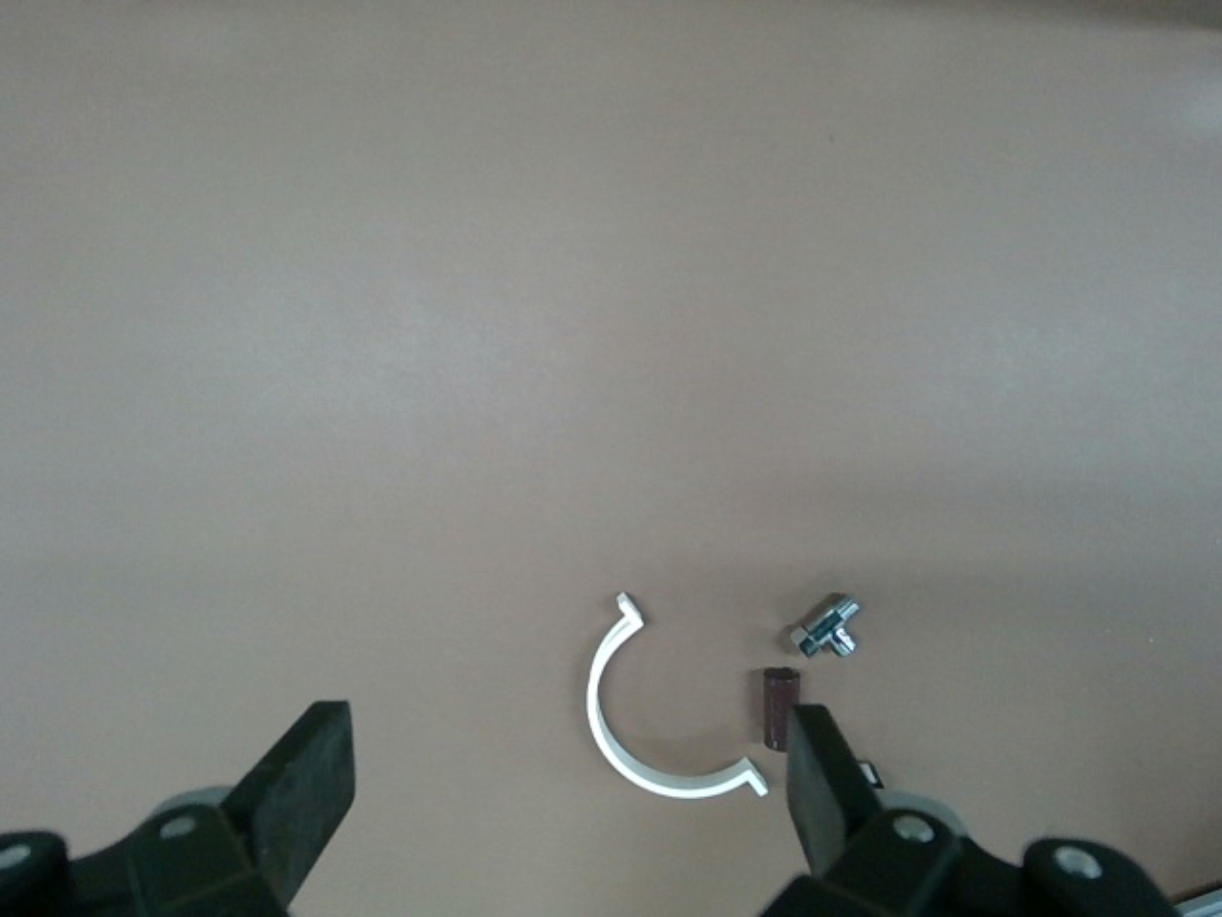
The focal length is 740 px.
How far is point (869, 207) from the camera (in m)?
0.59
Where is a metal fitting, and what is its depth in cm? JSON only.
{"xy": [825, 631], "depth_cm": 59.5}
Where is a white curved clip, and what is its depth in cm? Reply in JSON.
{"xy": [669, 784], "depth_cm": 61.5}
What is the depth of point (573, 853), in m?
0.63
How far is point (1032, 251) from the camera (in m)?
0.59
